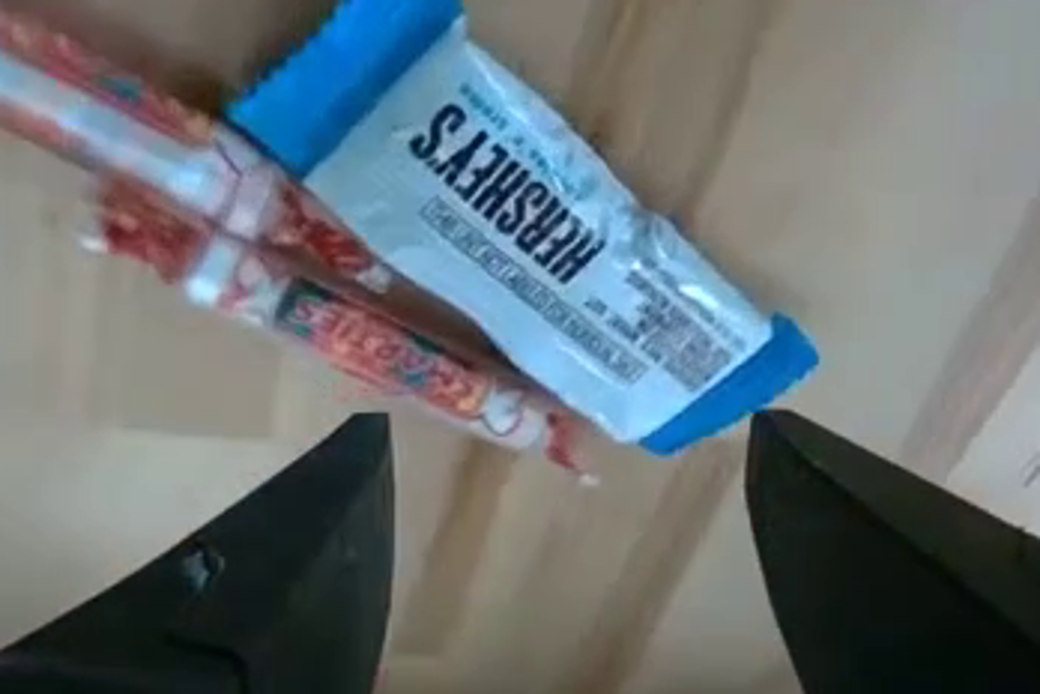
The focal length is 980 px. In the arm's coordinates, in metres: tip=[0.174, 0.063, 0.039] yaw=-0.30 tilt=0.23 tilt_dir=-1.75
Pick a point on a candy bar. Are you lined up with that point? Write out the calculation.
Candy bar: pixel (512, 243)
Where the gripper would land: (573, 284)
Error right in the image ≈ -0.008 m
Error up in the image ≈ 0.007 m
Image right, in the arm's axes = (cos(yaw), sin(yaw)) = (cos(-0.30), sin(-0.30)) = (0.955, -0.296)
Image up, in the arm's axes = (-sin(yaw), cos(yaw)) = (0.296, 0.955)
Move = error right × image right + error up × image up = -0.008 × (0.955, -0.296) + 0.007 × (0.296, 0.955) = (-0.006, 0.009) m
Goal = tip + move = (0.174, 0.063) + (-0.006, 0.009) = (0.168, 0.072) m
Distance to move = √((-0.006)² + 0.009²) = 0.011 m
Lined up (within 0.02 m)? 0.011 < 0.02, so yes
